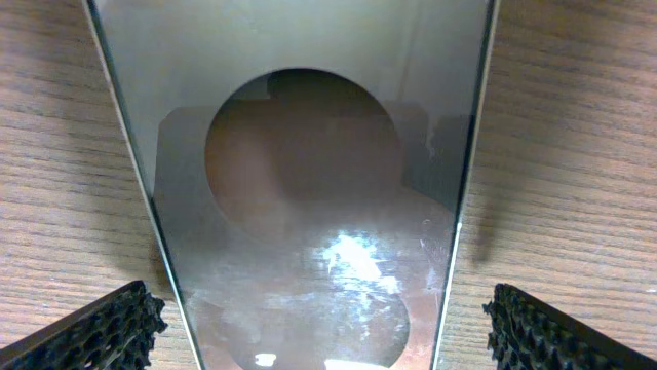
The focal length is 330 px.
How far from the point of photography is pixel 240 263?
3.72 inches

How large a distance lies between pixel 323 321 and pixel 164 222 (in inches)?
2.19

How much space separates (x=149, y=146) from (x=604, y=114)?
0.115 meters

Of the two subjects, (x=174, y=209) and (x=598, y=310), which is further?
(x=598, y=310)

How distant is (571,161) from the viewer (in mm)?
91

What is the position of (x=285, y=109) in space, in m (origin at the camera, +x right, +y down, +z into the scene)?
(-0.010, -0.018, 0.077)

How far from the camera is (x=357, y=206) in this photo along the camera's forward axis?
8.9 cm

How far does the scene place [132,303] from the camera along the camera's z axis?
0.274 feet

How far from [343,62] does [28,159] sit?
82mm

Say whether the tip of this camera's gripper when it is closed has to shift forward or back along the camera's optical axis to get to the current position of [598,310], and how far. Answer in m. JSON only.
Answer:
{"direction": "forward", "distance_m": 0.021}

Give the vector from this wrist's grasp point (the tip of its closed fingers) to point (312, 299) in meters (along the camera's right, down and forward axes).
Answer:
(-0.005, 0.001, 0.005)

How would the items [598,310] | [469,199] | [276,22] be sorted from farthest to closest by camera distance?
[598,310]
[469,199]
[276,22]

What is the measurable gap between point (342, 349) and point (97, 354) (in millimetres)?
69

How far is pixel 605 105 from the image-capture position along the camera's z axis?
8.4cm

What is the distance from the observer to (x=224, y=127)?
0.257ft

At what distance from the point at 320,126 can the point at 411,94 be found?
0.022 m

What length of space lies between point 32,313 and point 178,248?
59mm

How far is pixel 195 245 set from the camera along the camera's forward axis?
9.1 centimetres

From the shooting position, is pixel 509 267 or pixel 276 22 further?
pixel 509 267

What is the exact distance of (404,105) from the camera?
0.078 metres

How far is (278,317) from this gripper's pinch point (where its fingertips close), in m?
0.018

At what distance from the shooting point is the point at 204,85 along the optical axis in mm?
74

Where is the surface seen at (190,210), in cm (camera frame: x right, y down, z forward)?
(-3.7, 0.6, 8.7)

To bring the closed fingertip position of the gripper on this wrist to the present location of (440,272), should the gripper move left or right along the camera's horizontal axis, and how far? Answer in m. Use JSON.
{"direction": "right", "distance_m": 0.034}

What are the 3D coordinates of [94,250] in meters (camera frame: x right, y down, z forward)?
(-0.068, 0.019, 0.095)

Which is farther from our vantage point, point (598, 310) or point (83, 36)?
point (598, 310)

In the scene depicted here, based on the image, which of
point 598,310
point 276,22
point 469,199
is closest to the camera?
point 276,22
